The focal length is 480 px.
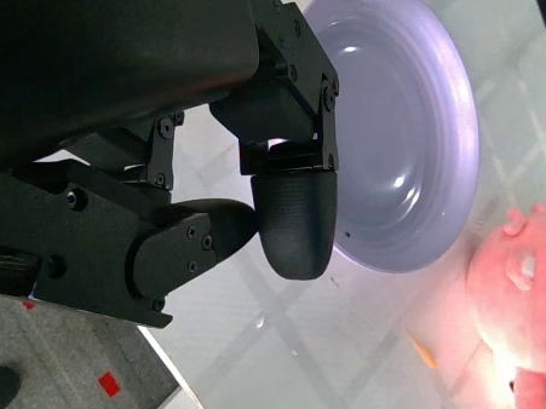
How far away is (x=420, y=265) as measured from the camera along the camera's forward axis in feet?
1.110

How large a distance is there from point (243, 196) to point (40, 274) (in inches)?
7.78

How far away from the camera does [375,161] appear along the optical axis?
347mm

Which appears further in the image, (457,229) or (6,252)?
(457,229)

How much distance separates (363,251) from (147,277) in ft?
0.776

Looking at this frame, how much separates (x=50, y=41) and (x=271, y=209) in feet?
0.332

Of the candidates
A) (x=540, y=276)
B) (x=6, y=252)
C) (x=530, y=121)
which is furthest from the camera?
(x=530, y=121)

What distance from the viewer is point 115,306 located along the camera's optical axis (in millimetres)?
99

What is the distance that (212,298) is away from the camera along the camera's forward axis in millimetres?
264

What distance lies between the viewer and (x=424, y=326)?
0.382 meters

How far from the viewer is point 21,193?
0.078 m

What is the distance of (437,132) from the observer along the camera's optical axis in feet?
1.212

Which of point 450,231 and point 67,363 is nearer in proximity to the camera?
point 450,231

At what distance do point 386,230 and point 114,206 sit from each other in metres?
0.277

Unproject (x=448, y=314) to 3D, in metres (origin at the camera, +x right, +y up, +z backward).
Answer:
(0.147, -0.092, -0.402)

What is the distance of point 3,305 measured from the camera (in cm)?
81.4

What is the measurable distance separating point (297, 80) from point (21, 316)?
0.865m

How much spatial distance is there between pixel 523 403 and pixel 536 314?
0.234 feet

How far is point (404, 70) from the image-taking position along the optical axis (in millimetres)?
365

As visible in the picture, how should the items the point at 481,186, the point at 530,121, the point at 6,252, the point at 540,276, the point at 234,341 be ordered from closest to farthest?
the point at 6,252 → the point at 234,341 → the point at 540,276 → the point at 481,186 → the point at 530,121

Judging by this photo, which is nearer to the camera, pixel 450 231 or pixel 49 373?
pixel 450 231

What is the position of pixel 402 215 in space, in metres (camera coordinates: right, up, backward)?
(0.096, -0.009, -0.359)

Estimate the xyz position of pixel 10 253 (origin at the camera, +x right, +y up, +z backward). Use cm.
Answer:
(-4.5, -0.8, -8.1)
